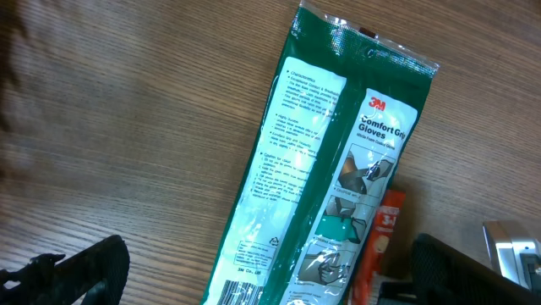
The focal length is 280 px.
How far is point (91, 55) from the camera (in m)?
0.21
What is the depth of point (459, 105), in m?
0.26
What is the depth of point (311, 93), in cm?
22.1
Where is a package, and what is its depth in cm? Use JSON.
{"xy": [348, 93], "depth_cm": 22.4}
